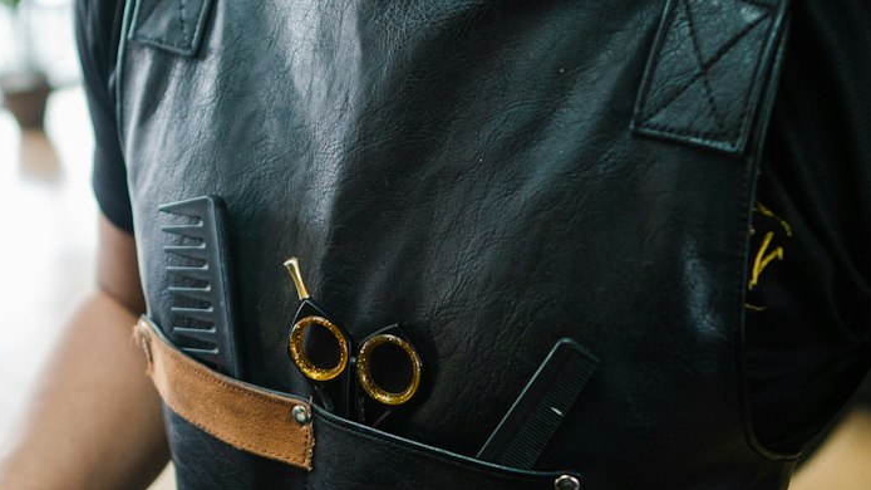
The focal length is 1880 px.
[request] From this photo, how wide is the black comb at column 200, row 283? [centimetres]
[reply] Approximately 3.3 centimetres.
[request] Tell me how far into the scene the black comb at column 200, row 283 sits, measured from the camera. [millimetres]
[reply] The black comb at column 200, row 283 sits about 899 millimetres away.
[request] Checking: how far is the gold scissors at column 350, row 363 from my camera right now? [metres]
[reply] The camera is 0.841 metres from the gold scissors at column 350, row 363.
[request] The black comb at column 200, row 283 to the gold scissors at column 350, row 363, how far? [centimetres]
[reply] The distance is about 10.2 centimetres.
